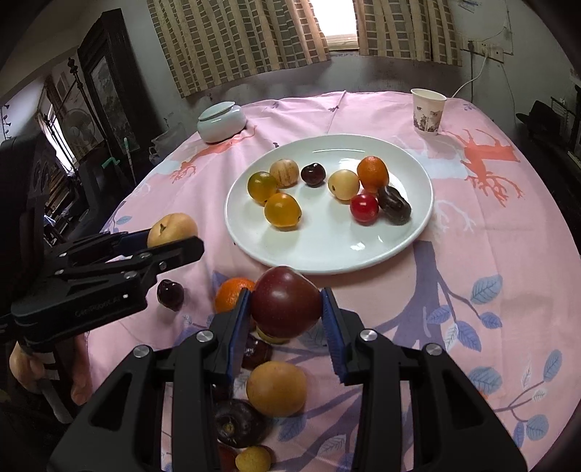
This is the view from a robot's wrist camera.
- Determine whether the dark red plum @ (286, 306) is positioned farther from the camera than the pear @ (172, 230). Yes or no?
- no
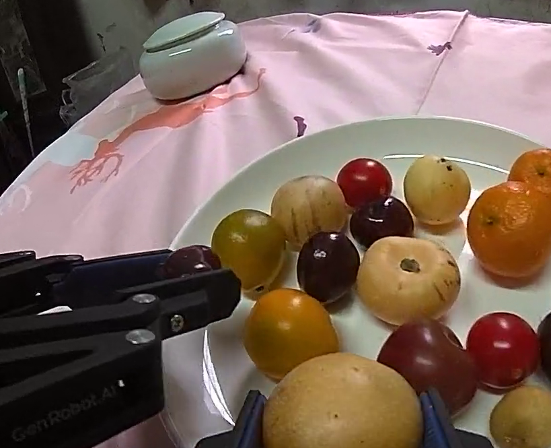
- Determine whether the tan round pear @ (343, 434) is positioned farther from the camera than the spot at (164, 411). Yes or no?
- no
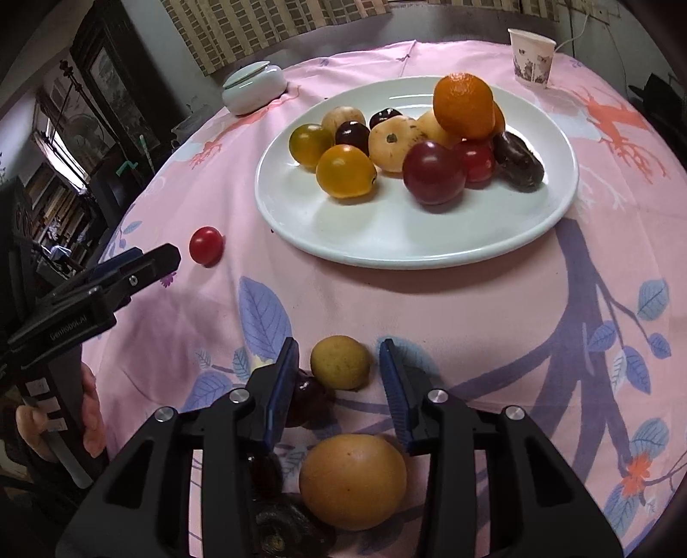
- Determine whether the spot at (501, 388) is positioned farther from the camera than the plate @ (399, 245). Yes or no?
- no
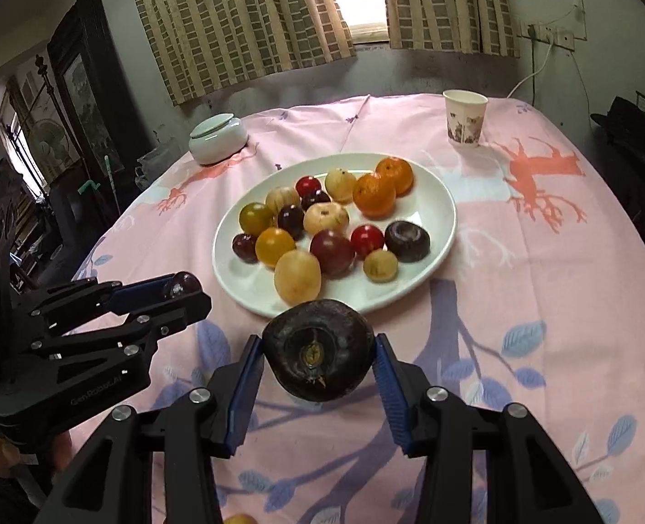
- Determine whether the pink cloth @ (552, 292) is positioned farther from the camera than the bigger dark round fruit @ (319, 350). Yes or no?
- yes
